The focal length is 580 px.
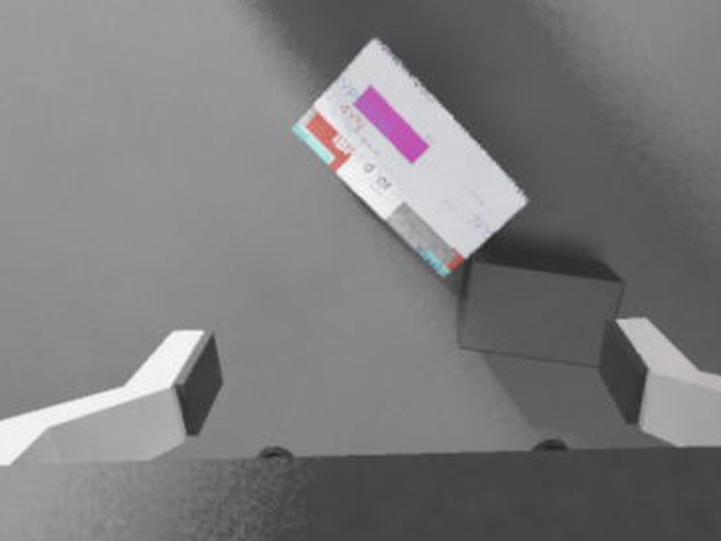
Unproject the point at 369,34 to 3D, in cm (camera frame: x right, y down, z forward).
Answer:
(0.4, -8.9, 22.4)

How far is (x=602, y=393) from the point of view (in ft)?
0.83

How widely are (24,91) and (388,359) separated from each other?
0.608 feet

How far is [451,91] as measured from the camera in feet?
0.74

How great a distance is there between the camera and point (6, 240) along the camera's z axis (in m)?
0.27

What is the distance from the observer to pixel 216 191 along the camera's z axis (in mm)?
249

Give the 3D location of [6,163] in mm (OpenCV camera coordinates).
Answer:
(-147, -44, 258)

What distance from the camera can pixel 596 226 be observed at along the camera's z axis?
9.17 inches

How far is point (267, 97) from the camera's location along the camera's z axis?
9.27 inches

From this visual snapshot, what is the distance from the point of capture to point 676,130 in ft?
0.72

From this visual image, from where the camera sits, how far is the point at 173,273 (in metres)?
0.26

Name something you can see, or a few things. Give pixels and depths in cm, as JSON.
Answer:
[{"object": "box", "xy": [410, 159], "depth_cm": 21.3}, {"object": "block", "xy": [535, 304], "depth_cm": 21.3}]
